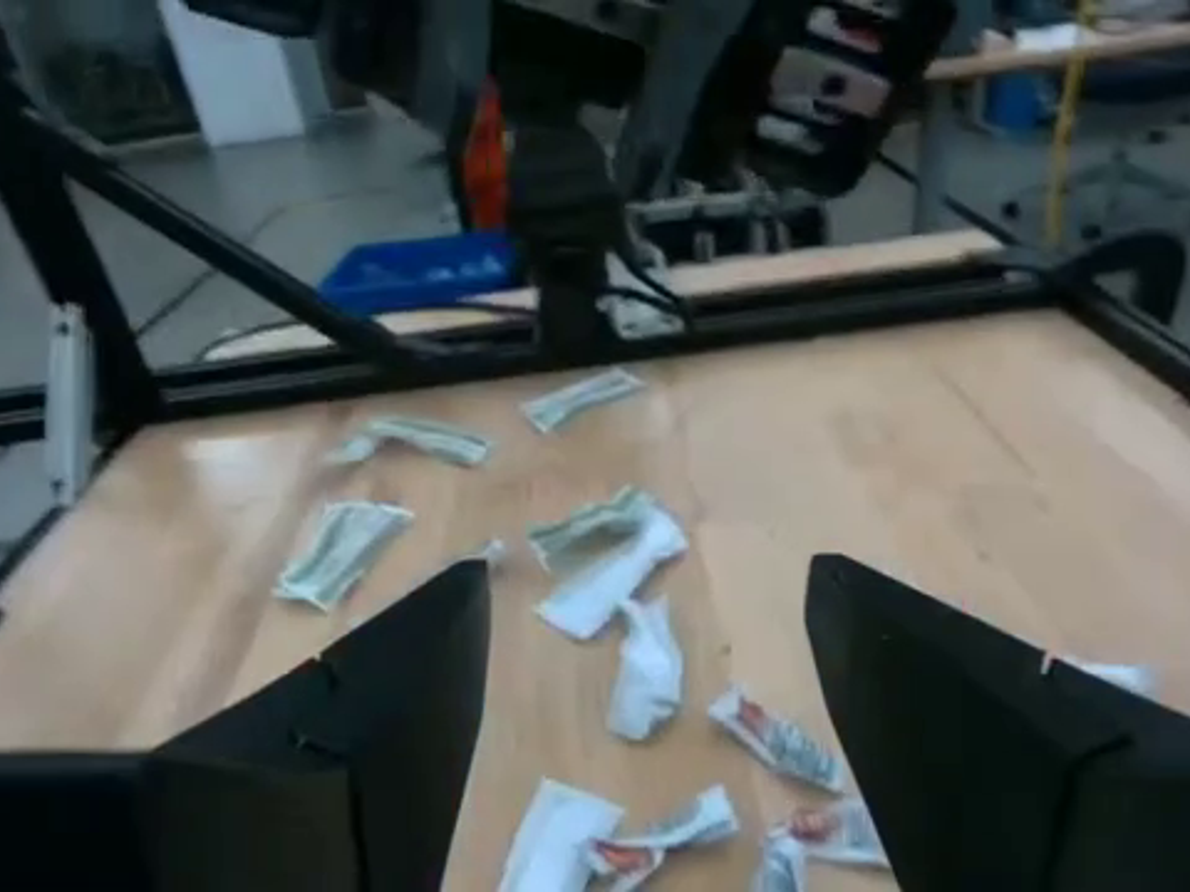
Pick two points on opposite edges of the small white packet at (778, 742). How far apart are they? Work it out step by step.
Real size: about 5.7 cm
Edges: (721, 697), (839, 791)
Size in the image = sqrt((839 - 721)^2 + (791 - 697)^2) = 151 px
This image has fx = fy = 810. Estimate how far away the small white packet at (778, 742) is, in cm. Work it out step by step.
Depth = focal length * real size / size in the image = 810 * 5.7 / 151 = 30.6 cm
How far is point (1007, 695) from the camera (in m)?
0.066
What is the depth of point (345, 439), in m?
0.580
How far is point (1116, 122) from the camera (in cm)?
319.0
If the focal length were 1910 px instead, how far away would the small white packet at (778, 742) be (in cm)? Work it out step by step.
Depth = focal length * real size / size in the image = 1910 * 5.7 / 151 = 72.1 cm
